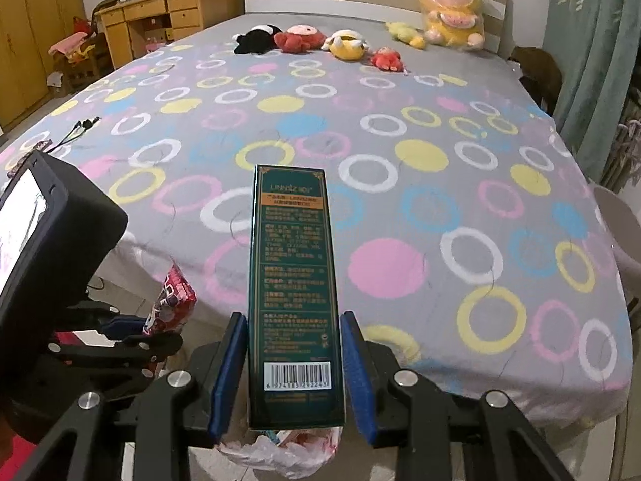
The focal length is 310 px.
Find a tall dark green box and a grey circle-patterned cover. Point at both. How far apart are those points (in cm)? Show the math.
Tall dark green box: pixel (292, 275), depth ≈ 12.6 cm
Grey circle-patterned cover: pixel (345, 164), depth ≈ 53.6 cm
Gap across the image ≈ 18.2 cm
Depth gap = 53.6 − 12.6 = 41.0 cm
Distance = √(gap across the image² + depth gap²) = √(18.2² + 41.0²) = 44.9 cm
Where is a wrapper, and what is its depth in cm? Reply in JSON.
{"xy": [174, 297], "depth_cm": 18.6}
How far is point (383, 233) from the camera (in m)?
0.42
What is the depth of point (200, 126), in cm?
64.0
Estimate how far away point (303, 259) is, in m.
0.13
